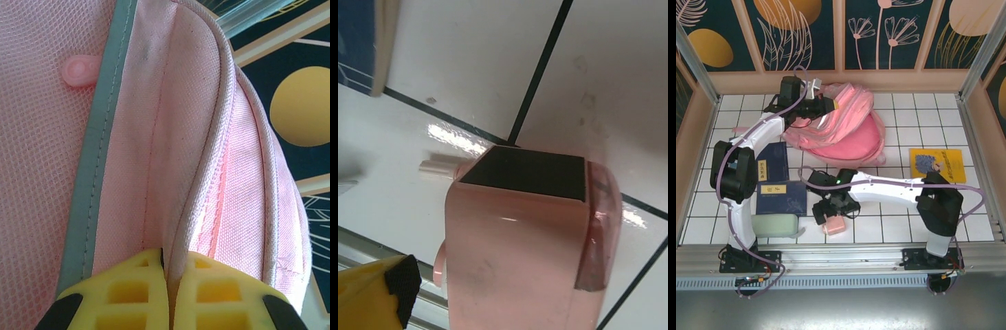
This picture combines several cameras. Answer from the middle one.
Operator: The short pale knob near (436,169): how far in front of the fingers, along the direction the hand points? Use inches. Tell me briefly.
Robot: I'd say 2.5 in.
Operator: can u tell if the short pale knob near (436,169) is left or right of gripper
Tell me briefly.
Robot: Hmm, left.
